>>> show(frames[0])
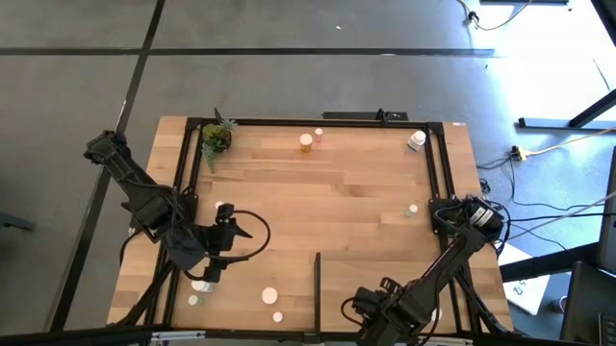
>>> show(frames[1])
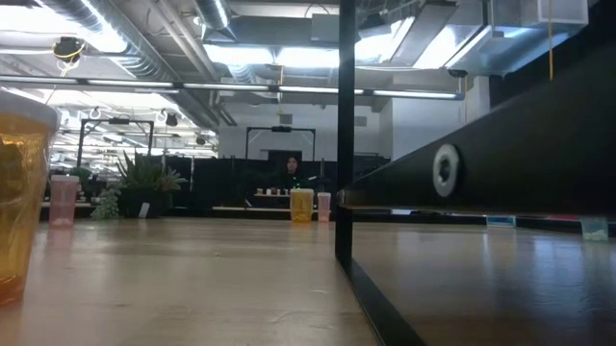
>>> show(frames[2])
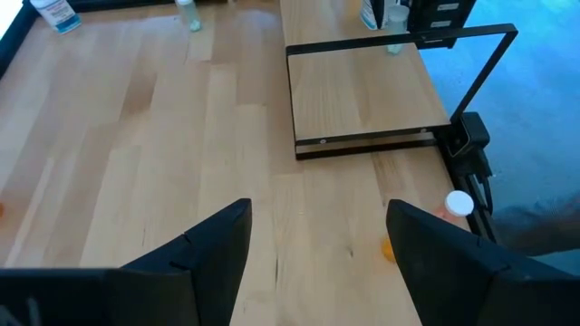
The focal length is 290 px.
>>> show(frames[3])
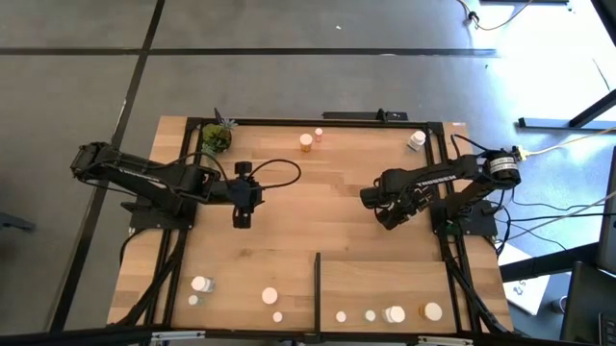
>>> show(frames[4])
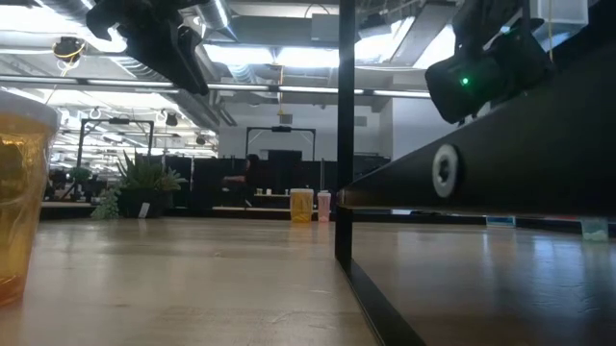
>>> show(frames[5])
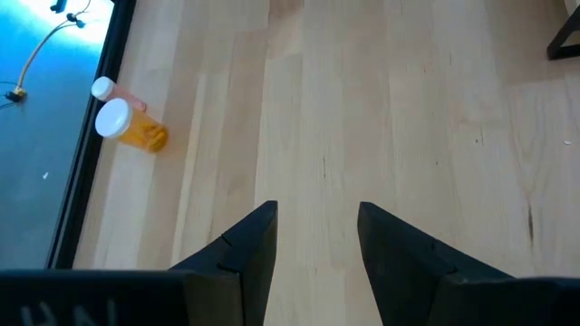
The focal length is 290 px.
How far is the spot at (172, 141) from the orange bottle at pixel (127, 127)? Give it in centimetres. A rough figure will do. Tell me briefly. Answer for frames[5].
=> Roughly 6 cm.
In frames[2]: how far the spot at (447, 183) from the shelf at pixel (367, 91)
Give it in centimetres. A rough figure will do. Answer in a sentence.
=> My estimate is 16 cm.
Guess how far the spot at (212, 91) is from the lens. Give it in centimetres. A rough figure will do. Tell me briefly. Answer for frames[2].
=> Around 48 cm.
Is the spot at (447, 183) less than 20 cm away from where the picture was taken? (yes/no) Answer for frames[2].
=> No
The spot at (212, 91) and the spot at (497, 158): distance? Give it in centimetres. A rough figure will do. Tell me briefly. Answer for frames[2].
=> Best guess: 134 cm.
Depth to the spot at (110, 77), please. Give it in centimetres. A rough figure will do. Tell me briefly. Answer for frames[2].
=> 51 cm or so.
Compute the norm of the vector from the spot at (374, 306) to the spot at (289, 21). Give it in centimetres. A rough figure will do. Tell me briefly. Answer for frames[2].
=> Estimated: 44 cm.
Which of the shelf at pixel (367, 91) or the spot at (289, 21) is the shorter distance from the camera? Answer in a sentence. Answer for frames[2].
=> The shelf at pixel (367, 91) is the nearer one.
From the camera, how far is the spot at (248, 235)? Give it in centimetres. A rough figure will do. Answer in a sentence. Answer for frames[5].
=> I'd say 8 cm.
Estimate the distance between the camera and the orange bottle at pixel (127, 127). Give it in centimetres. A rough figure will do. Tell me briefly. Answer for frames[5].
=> 31 cm.
